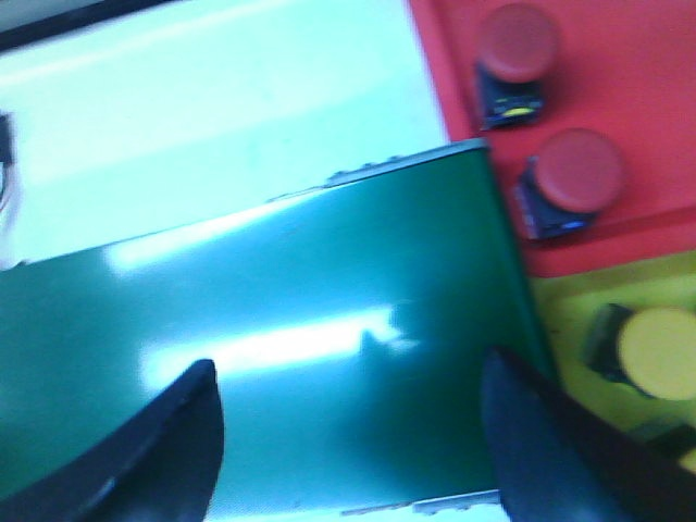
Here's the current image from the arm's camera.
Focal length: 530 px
Q1. Of the yellow button at (658,337) and the red tray at (622,81), which is farther away from the fingertips on the gripper?
(A) the yellow button
(B) the red tray
A1. (B)

Q2. Assuming the gripper stays put, which way should the red button at (518,38) be moved to align with it? Select left or right.
(A) right
(B) left
A2. (B)

Q3. If the robot picked up the yellow button at (658,337) and carried it over to the red button at (518,38), would it move up or down in the image?
(A) down
(B) up
A3. (B)

